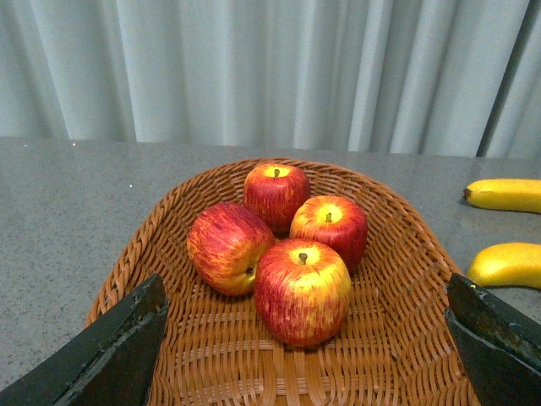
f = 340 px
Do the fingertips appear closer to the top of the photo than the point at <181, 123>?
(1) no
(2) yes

1

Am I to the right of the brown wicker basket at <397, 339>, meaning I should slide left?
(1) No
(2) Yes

1

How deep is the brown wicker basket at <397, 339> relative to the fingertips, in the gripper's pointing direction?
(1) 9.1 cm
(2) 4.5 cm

1

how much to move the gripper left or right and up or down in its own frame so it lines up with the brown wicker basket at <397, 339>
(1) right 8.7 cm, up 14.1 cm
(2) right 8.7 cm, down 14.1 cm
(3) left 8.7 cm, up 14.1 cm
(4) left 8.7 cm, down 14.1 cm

2

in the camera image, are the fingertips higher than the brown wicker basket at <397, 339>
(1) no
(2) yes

2

